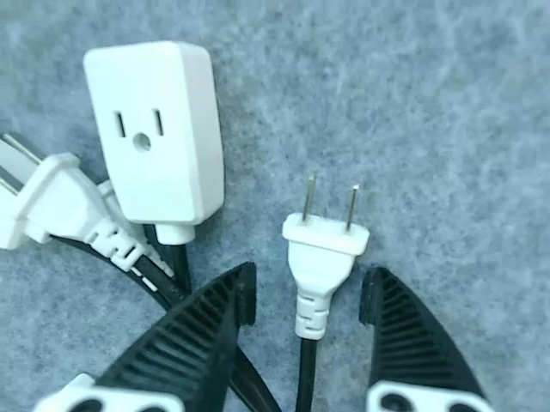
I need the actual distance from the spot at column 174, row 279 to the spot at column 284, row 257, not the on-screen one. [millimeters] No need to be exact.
38

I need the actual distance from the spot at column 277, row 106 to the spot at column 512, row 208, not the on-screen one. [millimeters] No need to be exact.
69

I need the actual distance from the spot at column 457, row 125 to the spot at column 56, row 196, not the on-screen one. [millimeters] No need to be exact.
116

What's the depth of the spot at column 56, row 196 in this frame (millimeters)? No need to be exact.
118

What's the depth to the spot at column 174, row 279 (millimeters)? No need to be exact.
129

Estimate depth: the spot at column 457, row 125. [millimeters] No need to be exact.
99

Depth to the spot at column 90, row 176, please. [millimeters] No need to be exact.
135

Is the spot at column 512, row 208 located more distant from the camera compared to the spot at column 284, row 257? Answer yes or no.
no

